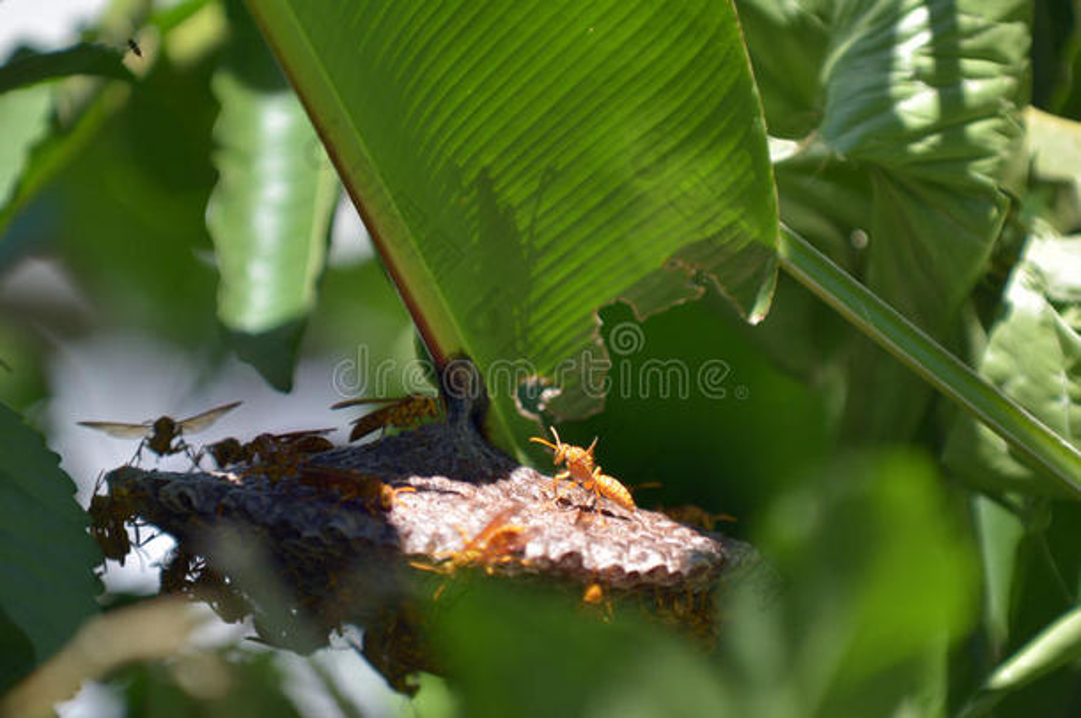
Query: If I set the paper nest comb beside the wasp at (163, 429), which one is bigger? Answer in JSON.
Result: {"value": "paper nest comb"}
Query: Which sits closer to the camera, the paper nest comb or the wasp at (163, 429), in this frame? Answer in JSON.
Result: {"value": "paper nest comb"}
